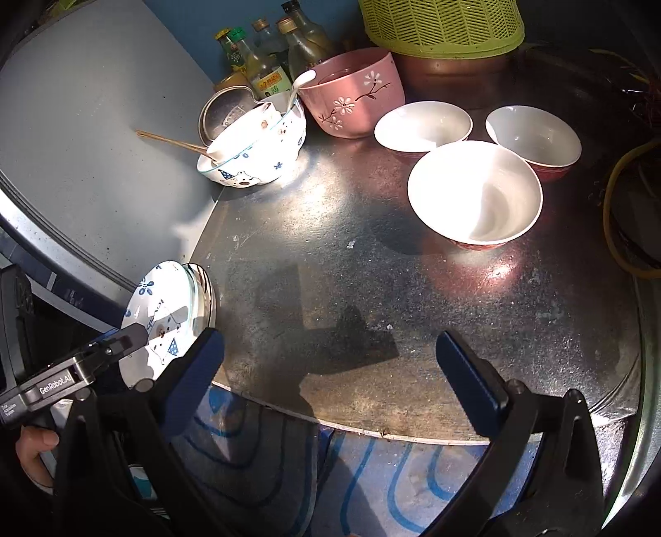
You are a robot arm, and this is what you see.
camera-to-tabletop at (330,269) distance ... 0.254 m.
depth of the spot at pixel (281,401) ... 0.206 m.
the spot at pixel (274,81) vs the spot at pixel (310,341) depth delta ... 0.147 m.
the spot at pixel (315,209) camera range ... 0.309 m.
